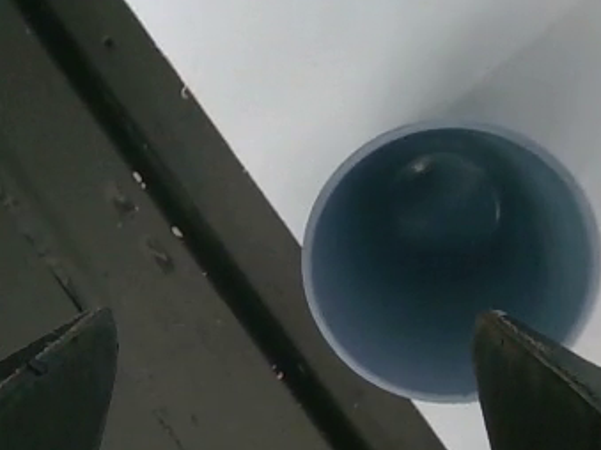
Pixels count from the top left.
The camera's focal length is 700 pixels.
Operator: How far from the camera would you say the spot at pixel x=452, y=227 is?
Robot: About 282 millimetres.
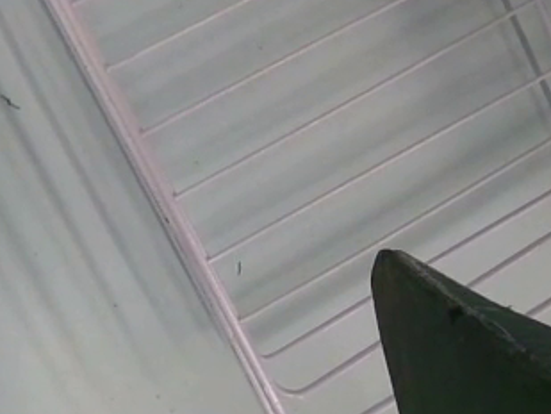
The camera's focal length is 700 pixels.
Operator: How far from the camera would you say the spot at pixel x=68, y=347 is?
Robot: About 282 millimetres.
